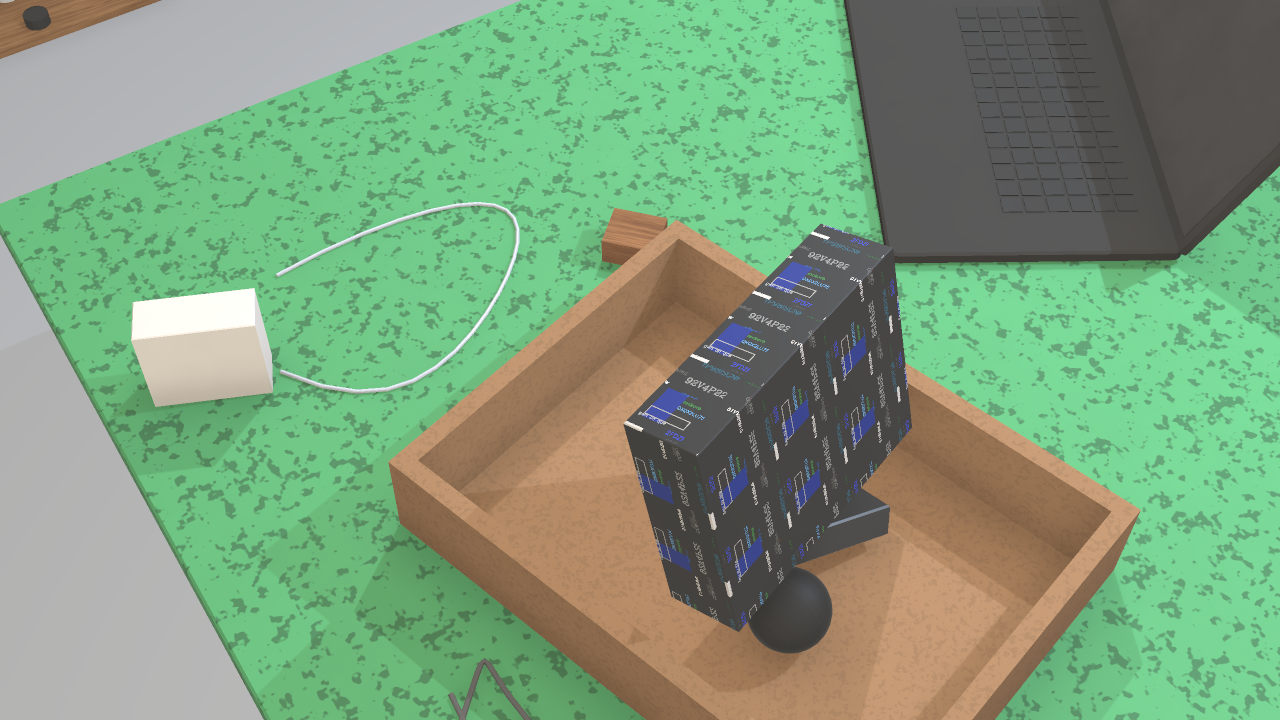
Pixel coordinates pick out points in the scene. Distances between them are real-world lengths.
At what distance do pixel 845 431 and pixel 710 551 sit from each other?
133 mm

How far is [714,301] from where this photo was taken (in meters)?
1.232

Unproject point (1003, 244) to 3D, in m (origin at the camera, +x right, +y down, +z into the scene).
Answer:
(0.293, -0.093, 1.299)

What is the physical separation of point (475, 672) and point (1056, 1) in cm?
84.8

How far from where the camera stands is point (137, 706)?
1879 mm

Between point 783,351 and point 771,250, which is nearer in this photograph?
point 783,351

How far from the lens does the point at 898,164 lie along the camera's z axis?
1356 mm

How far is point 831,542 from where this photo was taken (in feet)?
3.574

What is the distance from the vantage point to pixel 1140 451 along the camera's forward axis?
1.186m

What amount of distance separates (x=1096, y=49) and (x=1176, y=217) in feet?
0.714

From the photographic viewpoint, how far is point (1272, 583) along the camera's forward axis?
3.662 ft

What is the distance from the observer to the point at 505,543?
1.042m

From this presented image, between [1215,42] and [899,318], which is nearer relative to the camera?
[899,318]

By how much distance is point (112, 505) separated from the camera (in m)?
2.055

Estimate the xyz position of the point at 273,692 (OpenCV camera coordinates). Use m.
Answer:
(-0.240, 0.218, 1.056)

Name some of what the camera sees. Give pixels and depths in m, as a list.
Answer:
- block [629, 234]: 1.286 m

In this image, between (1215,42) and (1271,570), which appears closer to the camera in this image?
(1271,570)

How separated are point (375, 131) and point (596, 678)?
22.07 inches
